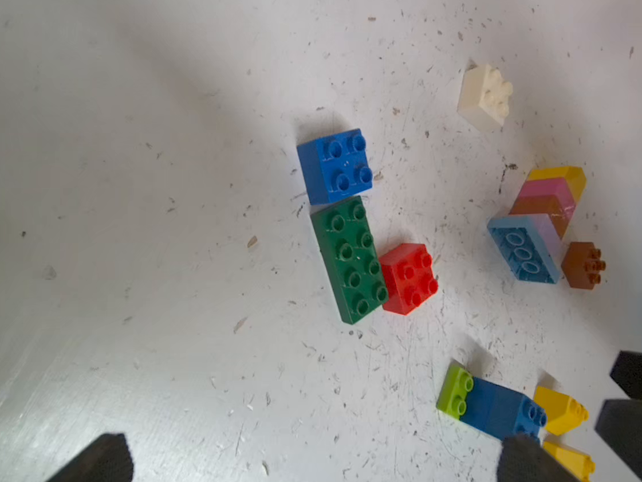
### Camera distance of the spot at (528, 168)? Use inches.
About 13.4 in.

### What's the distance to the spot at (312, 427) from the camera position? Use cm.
About 21.7 cm.

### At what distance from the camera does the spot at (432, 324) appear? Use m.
About 0.273 m.

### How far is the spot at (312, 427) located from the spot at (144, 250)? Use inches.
About 5.1 in.

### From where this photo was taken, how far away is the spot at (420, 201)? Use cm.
About 26.4 cm.

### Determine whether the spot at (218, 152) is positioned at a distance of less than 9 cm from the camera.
No.

